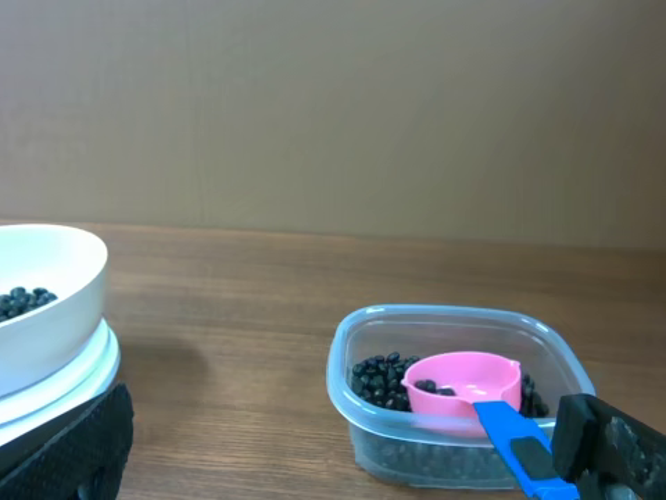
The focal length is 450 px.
Input: how far away is pixel (361, 45) from the camera in this shot
Use cm. Answer in JSON.
Output: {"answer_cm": 53.3}
Input: Where along the depth axis is pixel (539, 268), counting from the camera in cm? Answer in JSON.
Output: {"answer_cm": 55.8}
Input: How much distance separates the camera from pixel (443, 185) in cm? Answer in JSON.
Output: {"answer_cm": 60.0}
